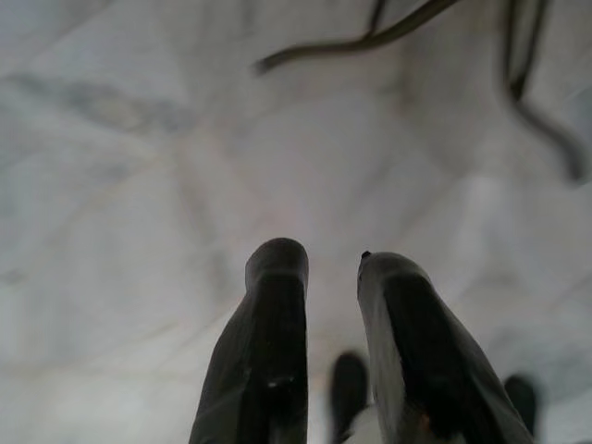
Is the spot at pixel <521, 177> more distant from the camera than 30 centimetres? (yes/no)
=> Yes.
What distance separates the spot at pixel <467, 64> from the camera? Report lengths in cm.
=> 77.0
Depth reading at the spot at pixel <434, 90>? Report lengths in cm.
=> 76.5
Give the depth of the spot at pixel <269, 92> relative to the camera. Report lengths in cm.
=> 74.7
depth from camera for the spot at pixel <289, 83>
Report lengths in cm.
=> 75.3
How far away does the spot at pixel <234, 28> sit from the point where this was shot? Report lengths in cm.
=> 76.3
